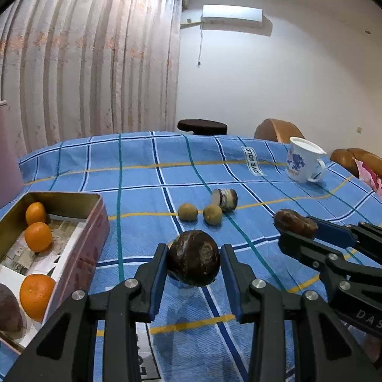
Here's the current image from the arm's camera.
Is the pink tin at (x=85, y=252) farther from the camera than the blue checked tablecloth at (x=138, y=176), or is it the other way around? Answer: The blue checked tablecloth
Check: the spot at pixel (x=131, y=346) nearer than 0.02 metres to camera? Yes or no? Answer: No
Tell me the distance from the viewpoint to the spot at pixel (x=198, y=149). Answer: About 0.409 metres
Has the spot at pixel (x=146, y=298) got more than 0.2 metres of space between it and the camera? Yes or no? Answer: No
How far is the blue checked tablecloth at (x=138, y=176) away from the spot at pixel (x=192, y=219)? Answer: About 0.162 metres
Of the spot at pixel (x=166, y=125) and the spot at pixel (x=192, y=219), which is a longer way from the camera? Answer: The spot at pixel (x=166, y=125)
